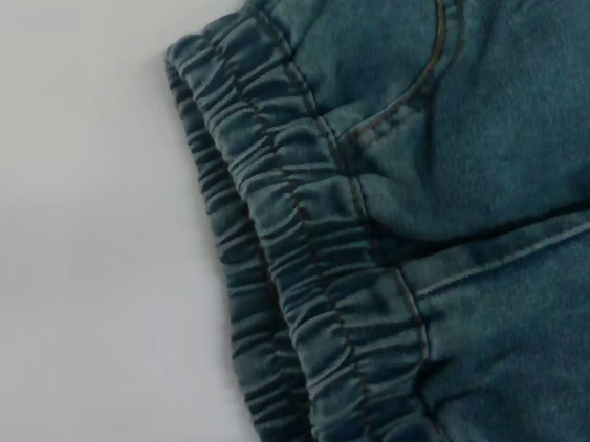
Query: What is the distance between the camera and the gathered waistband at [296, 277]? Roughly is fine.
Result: 9 inches
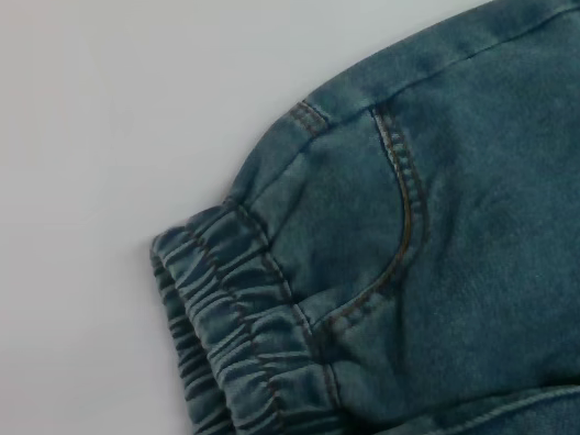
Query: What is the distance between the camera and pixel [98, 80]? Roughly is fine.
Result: 13 inches
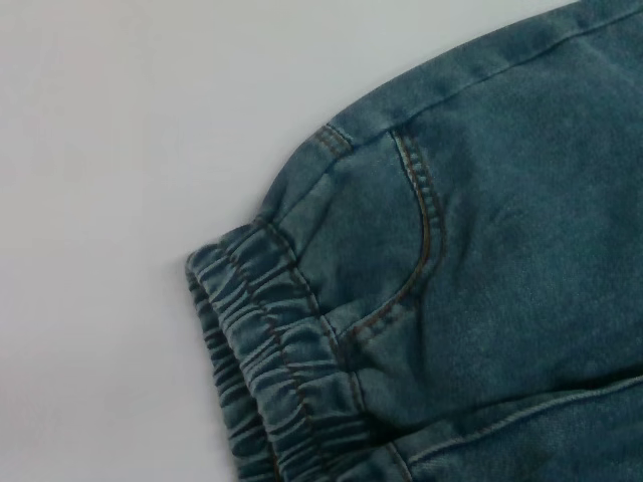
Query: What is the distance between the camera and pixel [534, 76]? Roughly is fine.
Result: 12 inches
